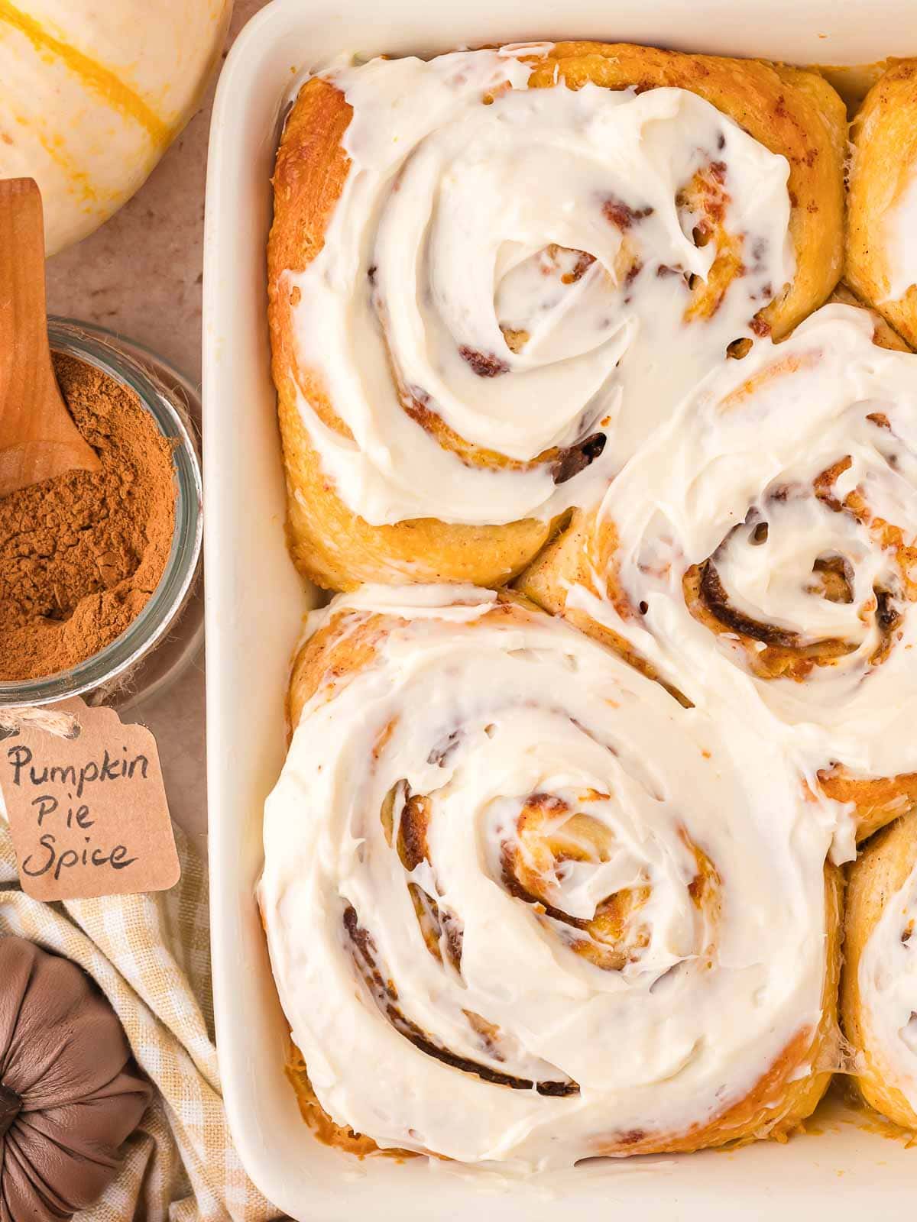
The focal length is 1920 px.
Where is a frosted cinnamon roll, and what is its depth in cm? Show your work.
Location: (537, 895)
Edge pixels: (297, 675), (796, 1120)
Size in pixels = √((796 - 297)² + (1120 - 675)²) = 669 px
Physical size ≈ 11.0 cm
Depth = focal length × physical size / size in pixels = 1920 × 11.0 / 669 = 31.6 cm
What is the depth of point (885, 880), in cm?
32.7
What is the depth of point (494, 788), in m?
0.31
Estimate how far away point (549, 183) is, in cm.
31.3
